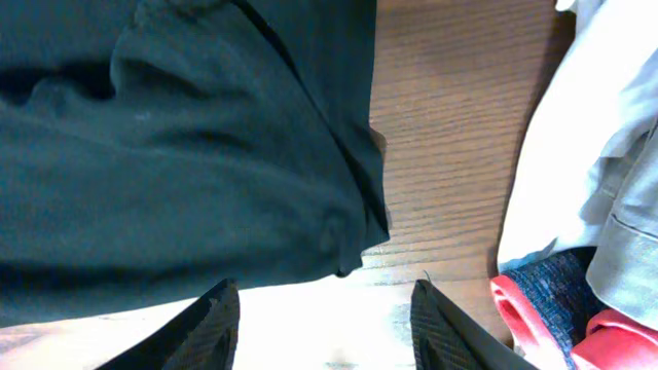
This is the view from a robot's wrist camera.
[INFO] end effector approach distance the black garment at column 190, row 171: 0.11 m
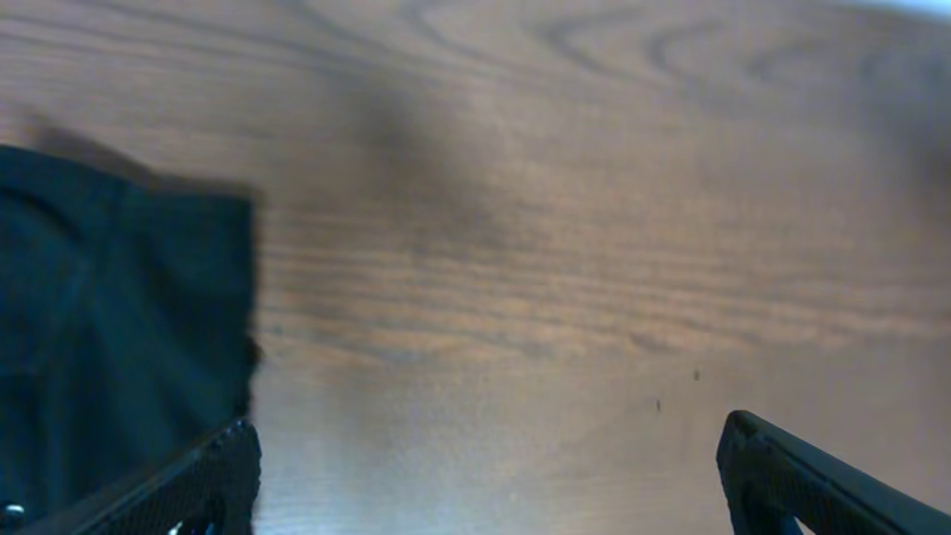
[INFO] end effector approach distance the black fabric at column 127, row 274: 0.14 m
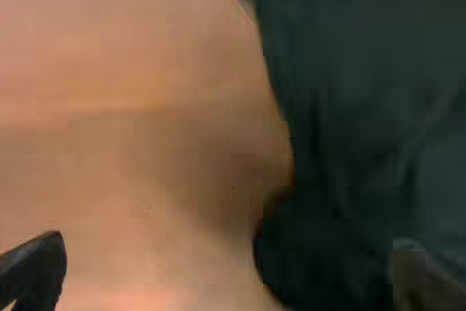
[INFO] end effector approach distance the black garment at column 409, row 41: 0.25 m
